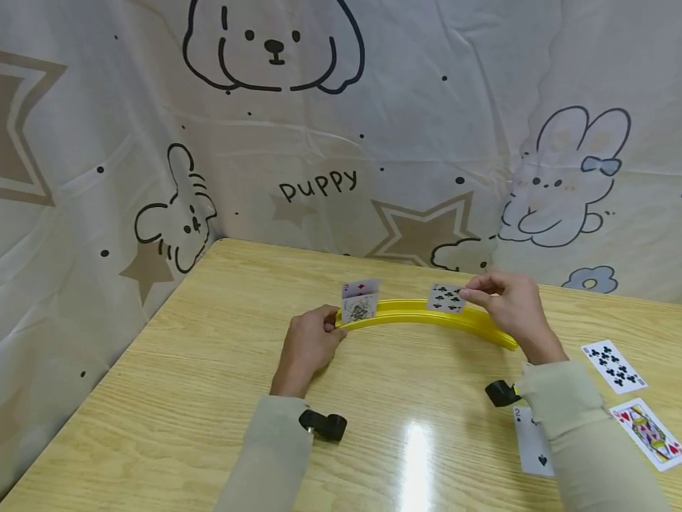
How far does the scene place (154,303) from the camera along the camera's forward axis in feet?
1.967

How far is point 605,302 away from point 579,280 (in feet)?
0.200

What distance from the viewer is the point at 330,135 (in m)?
0.520

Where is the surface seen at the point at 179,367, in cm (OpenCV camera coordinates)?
(-23.0, 17.7, 52.6)

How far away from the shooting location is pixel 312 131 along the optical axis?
526 mm

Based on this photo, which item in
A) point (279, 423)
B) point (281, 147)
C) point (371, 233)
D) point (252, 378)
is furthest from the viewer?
point (371, 233)

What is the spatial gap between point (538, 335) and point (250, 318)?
42.7 centimetres

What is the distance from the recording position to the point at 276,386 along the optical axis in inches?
17.10

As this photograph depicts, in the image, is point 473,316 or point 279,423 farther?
point 473,316

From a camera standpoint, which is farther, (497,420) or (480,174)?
(480,174)

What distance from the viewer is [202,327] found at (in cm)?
57.8

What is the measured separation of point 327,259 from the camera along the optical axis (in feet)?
2.256

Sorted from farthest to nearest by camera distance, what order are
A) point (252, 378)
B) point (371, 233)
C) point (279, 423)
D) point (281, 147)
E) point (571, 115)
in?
point (371, 233) > point (281, 147) > point (252, 378) > point (571, 115) > point (279, 423)

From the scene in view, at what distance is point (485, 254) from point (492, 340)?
0.172 metres

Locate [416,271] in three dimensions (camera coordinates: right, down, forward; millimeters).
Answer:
(145, 33, 657)

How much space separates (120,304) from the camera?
526 millimetres

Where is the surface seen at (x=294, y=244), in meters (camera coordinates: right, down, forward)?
(-0.091, -0.025, 0.709)

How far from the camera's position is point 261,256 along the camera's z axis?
698 mm

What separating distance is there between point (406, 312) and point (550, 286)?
0.293 meters

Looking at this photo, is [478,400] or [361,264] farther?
[361,264]

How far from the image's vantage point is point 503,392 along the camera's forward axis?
0.378 meters

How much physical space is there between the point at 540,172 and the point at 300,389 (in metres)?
0.471

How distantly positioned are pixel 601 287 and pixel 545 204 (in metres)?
0.230
